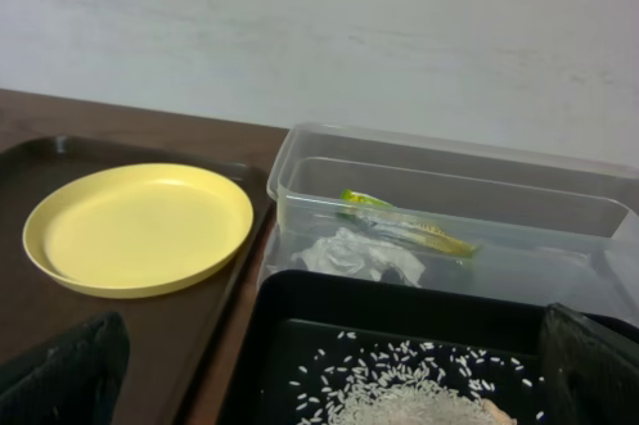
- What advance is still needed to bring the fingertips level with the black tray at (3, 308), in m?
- 0.157 m more.
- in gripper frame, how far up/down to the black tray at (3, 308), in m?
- Shift 0.124 m down.
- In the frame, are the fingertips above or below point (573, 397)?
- The fingertips appear above point (573, 397) in the frame.
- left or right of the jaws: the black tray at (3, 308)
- That's left.
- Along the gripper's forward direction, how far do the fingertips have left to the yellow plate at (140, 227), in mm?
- 257 mm forward.
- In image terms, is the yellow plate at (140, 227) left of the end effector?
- yes
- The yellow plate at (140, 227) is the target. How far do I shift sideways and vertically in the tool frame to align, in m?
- Shift 0.168 m left and 0.115 m down.
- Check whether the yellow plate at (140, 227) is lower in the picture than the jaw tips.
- No.
